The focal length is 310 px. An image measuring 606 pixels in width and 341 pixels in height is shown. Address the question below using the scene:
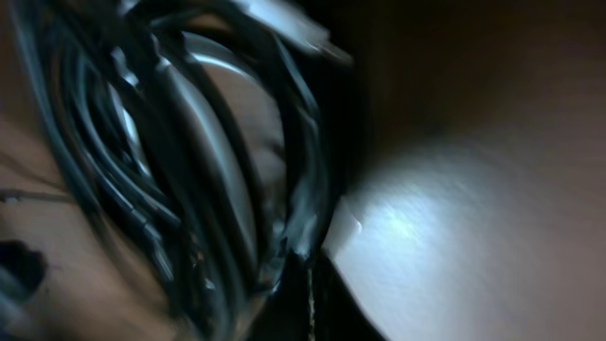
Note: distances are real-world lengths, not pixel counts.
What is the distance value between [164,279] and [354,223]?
0.123 meters

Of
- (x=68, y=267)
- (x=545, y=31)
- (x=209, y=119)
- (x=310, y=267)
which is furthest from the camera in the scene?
(x=68, y=267)

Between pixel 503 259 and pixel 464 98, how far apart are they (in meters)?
0.051

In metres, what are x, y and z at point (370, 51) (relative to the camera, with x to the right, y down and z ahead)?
(0.018, -0.030, 0.078)

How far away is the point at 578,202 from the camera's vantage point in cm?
7.5

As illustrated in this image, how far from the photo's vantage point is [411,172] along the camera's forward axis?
0.288 ft

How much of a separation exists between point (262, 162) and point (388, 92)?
0.051 metres

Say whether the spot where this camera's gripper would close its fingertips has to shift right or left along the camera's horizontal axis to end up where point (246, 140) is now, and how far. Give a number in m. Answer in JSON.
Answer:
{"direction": "left", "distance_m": 0.019}

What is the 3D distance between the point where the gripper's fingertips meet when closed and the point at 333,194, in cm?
3.0

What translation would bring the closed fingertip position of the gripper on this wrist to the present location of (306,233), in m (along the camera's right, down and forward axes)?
(0.002, -0.011, 0.017)

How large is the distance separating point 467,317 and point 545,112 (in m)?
0.076

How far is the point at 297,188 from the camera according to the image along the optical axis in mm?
108

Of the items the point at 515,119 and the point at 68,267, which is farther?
the point at 68,267

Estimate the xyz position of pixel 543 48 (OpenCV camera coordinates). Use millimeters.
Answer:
(50, -25, 63)

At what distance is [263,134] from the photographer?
0.351 ft

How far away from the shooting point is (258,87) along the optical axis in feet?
0.329

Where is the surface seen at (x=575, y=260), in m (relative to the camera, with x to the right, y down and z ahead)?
(0.075, 0.025, 0.083)

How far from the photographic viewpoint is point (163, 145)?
0.122 m

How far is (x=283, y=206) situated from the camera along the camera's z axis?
0.377ft

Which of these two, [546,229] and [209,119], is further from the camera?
[209,119]

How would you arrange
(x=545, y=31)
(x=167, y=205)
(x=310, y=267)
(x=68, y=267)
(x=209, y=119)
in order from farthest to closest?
(x=68, y=267)
(x=167, y=205)
(x=209, y=119)
(x=310, y=267)
(x=545, y=31)

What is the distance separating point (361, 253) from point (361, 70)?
6.3 centimetres

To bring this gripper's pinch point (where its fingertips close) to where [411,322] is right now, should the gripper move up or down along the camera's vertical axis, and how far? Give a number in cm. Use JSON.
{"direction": "down", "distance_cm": 2.5}

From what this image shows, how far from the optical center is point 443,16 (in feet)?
0.221

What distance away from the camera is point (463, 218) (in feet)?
0.291

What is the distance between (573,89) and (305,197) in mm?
75
